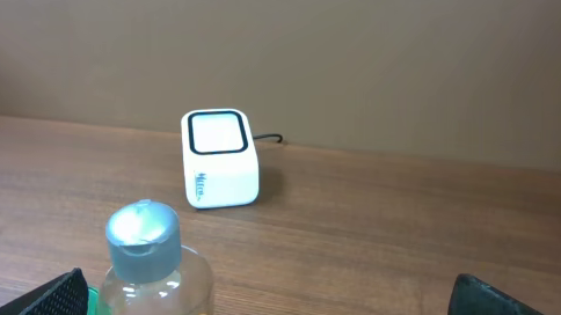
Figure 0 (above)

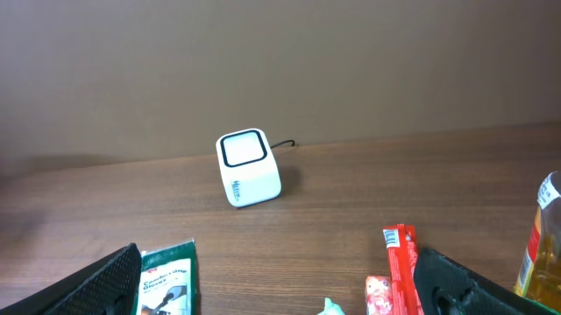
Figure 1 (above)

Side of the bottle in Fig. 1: right.
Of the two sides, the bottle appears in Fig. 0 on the left.
